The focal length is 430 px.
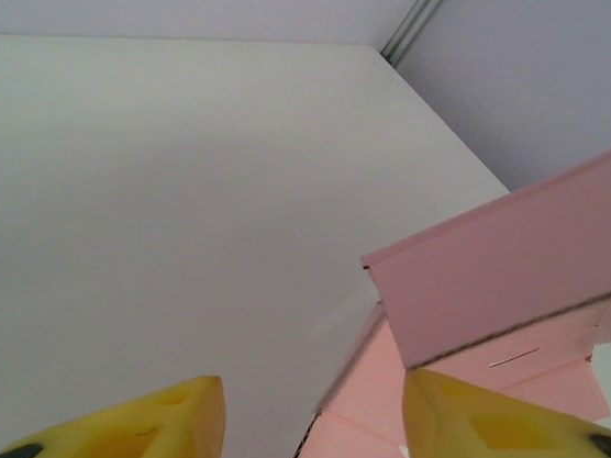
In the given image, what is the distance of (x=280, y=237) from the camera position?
1.256 ft

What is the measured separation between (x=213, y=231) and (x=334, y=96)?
1.079 ft

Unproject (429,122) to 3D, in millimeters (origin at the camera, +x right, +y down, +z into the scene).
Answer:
(199, -172, 700)

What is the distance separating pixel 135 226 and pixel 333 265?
0.17 meters

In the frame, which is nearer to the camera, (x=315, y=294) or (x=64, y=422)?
(x=64, y=422)

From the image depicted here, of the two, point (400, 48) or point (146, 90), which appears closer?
point (146, 90)

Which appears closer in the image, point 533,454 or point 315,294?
point 533,454

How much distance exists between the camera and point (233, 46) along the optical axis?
54.6 centimetres

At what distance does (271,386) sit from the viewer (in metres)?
0.29

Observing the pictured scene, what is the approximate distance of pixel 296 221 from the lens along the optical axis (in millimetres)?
406

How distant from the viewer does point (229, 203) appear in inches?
14.88

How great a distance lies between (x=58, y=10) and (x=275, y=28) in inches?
10.90

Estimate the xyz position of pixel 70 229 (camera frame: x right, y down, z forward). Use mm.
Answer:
(-161, 0, 291)

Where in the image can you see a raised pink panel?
(511, 270)

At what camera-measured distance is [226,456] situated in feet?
0.83

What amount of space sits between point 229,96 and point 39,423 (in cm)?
36.2

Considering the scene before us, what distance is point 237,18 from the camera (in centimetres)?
53.6

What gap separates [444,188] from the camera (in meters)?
0.59
